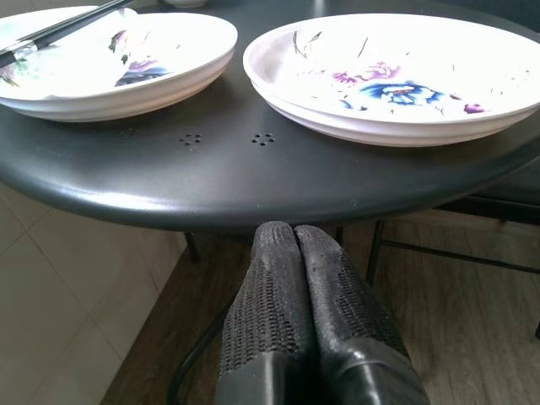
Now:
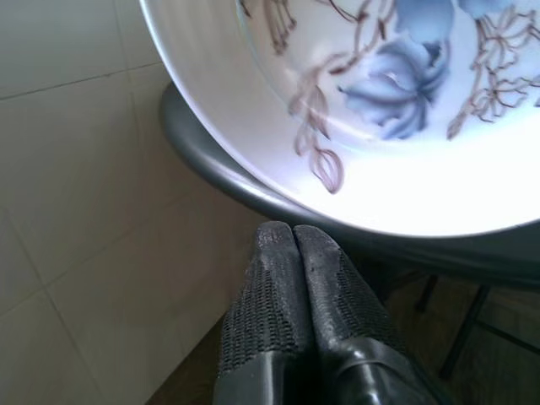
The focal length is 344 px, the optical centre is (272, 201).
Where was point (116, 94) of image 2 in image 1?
out of view
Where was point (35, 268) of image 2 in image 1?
out of view
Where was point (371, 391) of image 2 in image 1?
on the gripper
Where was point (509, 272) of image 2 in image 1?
[335, 213]
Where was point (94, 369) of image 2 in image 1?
out of view
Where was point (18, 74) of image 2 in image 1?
out of view
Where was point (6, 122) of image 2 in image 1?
out of view
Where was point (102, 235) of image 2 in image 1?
out of view
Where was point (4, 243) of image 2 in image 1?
out of view
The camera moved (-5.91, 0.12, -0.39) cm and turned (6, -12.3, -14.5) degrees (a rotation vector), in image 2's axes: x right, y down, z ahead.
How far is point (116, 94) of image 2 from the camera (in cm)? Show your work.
Same point in image 1: out of view, so can't triangulate
Depth ≈ 43.7 cm
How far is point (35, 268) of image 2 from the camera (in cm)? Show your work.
Same point in image 1: out of view, so can't triangulate
Depth ≈ 41.9 cm
